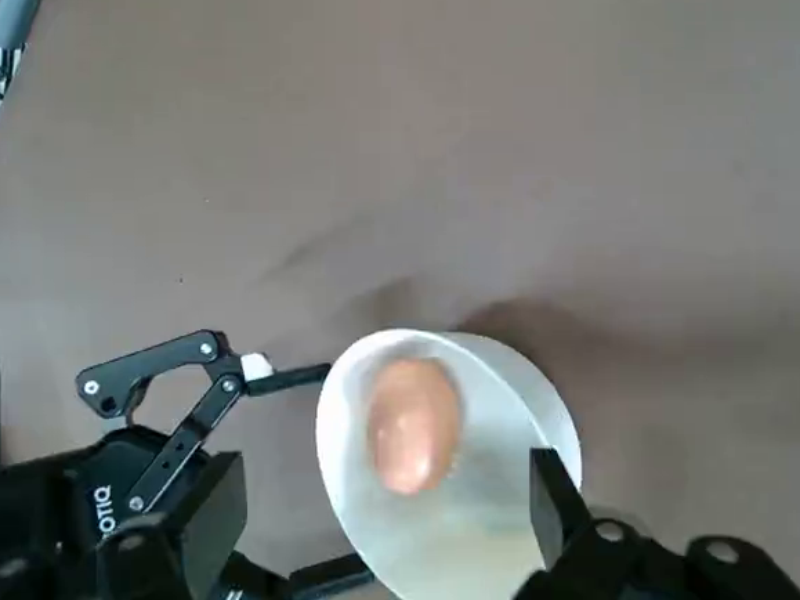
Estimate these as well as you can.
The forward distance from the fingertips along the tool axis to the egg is 5.2cm.
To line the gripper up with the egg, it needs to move 0.6cm right.
